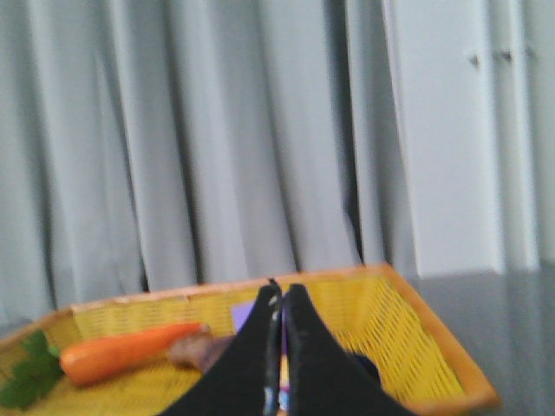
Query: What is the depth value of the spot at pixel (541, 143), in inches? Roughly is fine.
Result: The depth is 25 inches.
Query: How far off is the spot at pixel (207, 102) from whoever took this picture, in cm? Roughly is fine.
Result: Roughly 66 centimetres.
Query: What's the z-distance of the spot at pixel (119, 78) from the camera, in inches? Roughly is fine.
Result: 26 inches or so.
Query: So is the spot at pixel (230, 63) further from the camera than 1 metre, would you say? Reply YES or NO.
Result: NO
